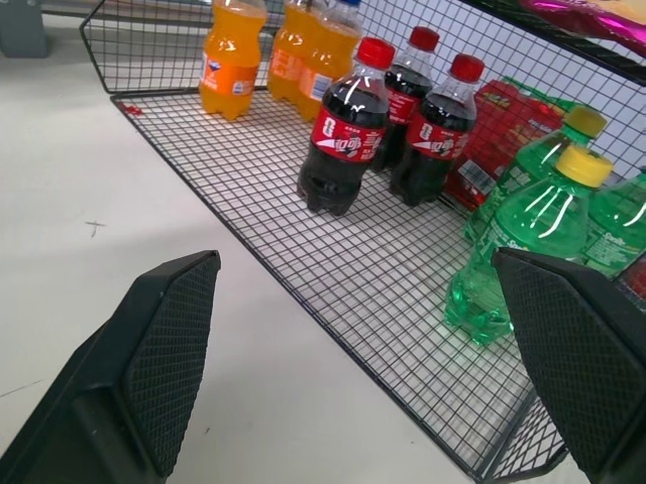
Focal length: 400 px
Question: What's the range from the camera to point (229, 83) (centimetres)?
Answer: 44.3 cm

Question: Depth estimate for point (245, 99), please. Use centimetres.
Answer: 46.6 cm

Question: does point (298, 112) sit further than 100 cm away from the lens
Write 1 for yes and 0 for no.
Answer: 0

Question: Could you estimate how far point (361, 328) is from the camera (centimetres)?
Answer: 30.1 cm

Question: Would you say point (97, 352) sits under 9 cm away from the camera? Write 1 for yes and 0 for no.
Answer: 1

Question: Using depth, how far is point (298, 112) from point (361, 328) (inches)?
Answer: 13.9 in

